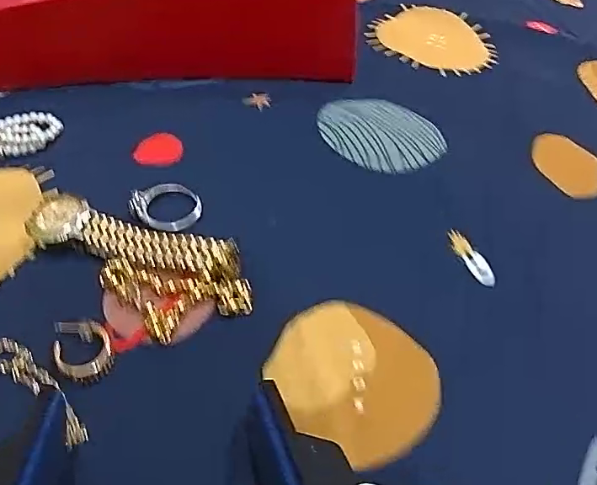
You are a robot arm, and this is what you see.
In this photo, of the gold watch at (137, 236) and the red tray at (137, 39), the more distant one is the red tray.
In this photo, of pixel (121, 133) and pixel (57, 330), the more distant one is pixel (121, 133).
In this photo, of pixel (154, 341) and pixel (161, 26), the more distant one is pixel (161, 26).
In this photo, of pixel (391, 68) and pixel (574, 274), the more distant one is pixel (391, 68).
The depth of pixel (78, 97) is twenty-two centimetres.
